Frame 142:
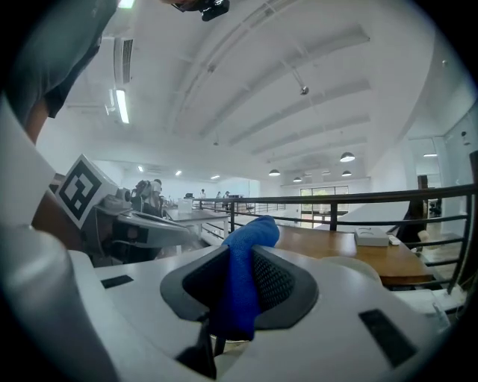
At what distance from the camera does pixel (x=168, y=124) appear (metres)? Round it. 2.9 metres
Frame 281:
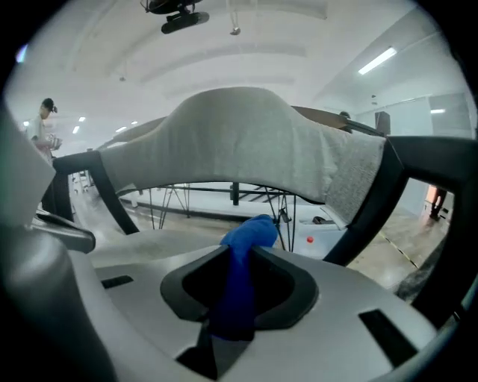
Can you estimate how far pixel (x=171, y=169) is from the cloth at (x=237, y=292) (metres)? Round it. 0.3 metres
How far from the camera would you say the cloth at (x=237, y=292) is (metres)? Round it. 0.1 metres
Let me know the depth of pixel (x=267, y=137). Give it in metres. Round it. 0.2 metres
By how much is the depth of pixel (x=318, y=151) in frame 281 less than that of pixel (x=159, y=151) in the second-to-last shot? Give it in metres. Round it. 3.1 metres
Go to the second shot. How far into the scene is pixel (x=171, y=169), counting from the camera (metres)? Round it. 0.3 metres
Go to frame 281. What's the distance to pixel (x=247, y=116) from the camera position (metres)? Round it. 0.2 metres
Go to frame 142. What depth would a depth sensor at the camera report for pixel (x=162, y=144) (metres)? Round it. 3.3 metres
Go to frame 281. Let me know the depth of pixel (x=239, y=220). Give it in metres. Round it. 1.0 metres
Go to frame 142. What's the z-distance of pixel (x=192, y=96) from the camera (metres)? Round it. 2.1 metres
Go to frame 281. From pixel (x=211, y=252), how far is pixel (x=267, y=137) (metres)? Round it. 0.2 metres
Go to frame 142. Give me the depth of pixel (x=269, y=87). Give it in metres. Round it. 2.1 metres
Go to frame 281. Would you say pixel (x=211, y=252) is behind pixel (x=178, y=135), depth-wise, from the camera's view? no
